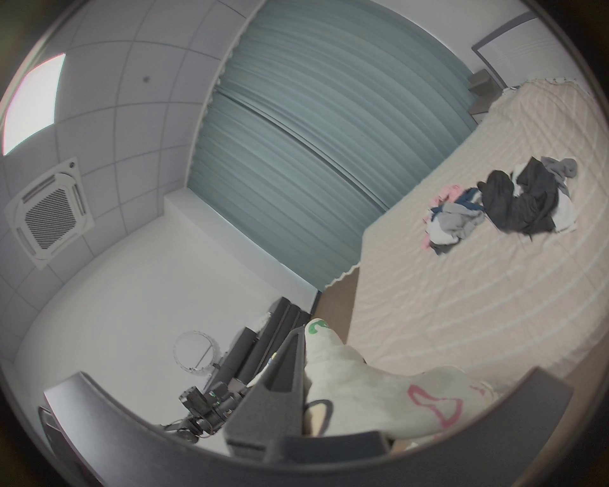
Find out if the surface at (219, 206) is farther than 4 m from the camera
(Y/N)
N.
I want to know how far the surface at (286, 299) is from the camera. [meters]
That's 2.25 m.
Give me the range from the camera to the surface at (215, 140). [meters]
Somewhere near 1.80 m.
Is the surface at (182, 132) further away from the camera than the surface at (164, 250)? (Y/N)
N.
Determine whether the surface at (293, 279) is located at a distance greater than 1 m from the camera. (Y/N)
Y.
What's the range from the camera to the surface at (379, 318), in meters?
The depth is 0.70 m.
